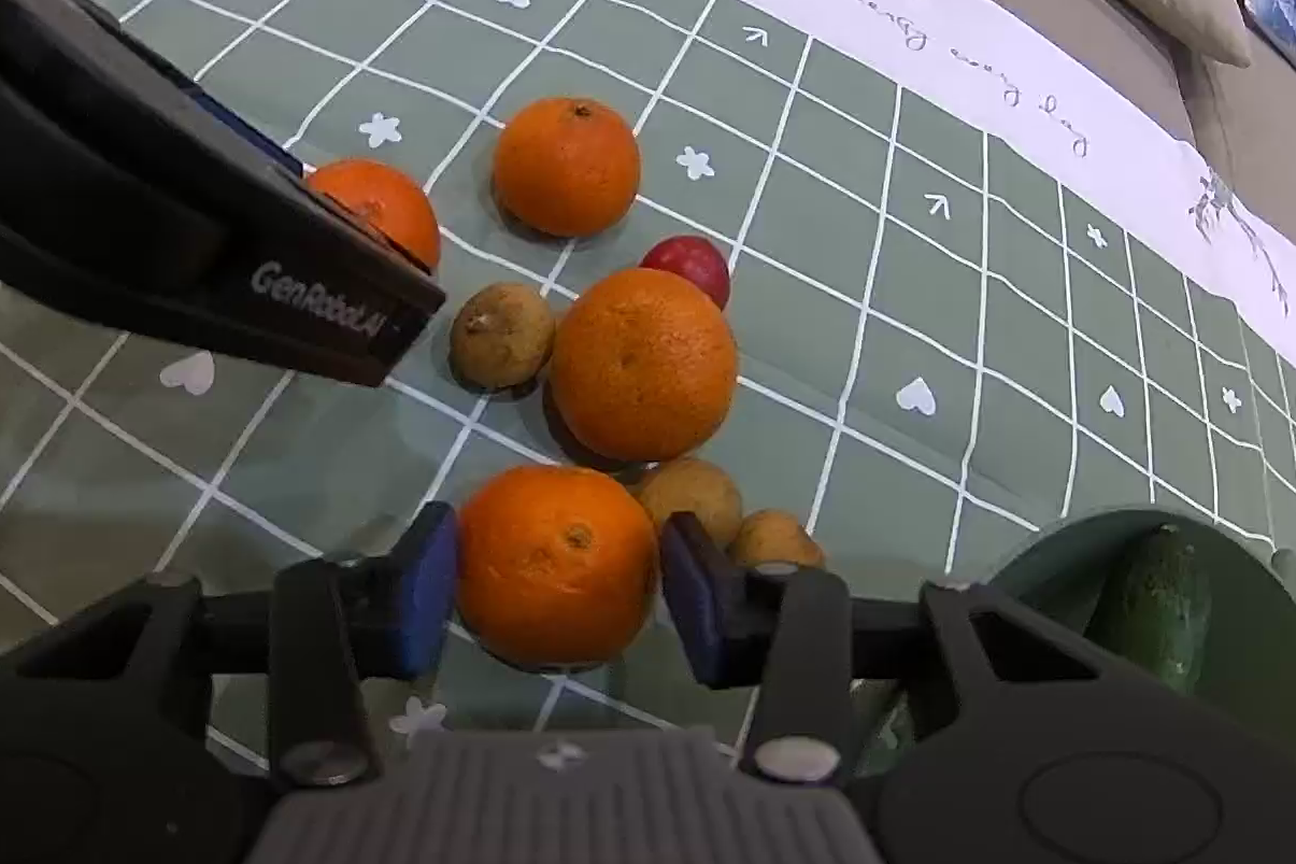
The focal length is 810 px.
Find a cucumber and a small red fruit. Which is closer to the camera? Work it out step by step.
Cucumber: at (1156, 600), depth ≈ 12.9 cm
Small red fruit: at (684, 251), depth ≈ 21.9 cm
Depths: 12.9 < 21.9
Answer: cucumber
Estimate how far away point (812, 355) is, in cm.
24.2
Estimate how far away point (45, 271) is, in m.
0.062
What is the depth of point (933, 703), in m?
0.072
